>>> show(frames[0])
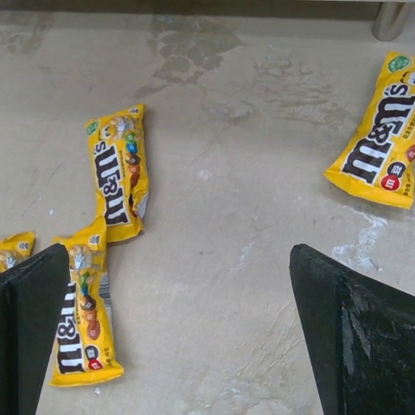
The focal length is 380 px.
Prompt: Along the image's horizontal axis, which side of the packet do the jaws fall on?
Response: Left.

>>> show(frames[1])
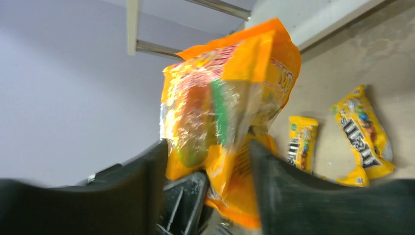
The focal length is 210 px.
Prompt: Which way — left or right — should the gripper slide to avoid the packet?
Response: Left.

